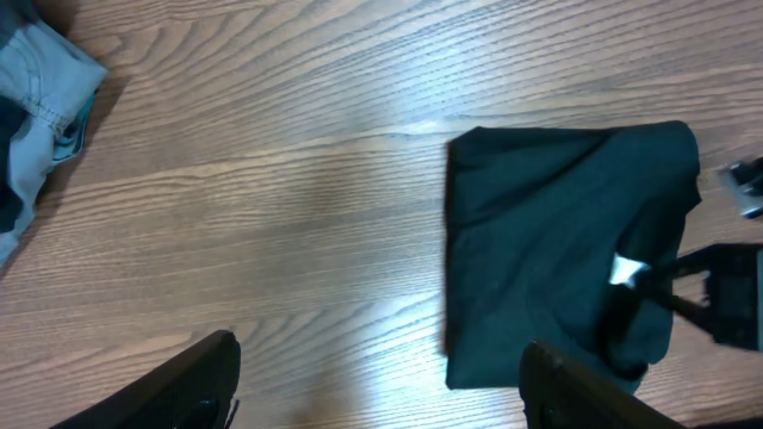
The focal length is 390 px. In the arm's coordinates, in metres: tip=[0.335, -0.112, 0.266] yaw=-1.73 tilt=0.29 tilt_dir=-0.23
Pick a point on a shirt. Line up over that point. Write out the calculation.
Shirt: pixel (549, 238)
Going straight down, the gripper lands at: (376, 202)
Gap right in the image ≈ 0.165 m
Gap up in the image ≈ -0.033 m
Image right, in the arm's axes = (cos(yaw), sin(yaw)) = (cos(-1.73), sin(-1.73)) = (-0.159, -0.987)
Image up, in the arm's axes = (-sin(yaw), cos(yaw)) = (0.987, -0.159)
Move = gap right × image right + gap up × image up = 0.165 × (-0.159, -0.987) + (-0.033) × (0.987, -0.159) = (-0.059, -0.158) m
Goal = tip + move = (0.335, -0.112) + (-0.059, -0.158) = (0.276, -0.270) m
Distance to move = √((-0.059)² + (-0.158)²) = 0.169 m
Already lined up (within 0.02 m)? 0.169 ≥ 0.02, so no
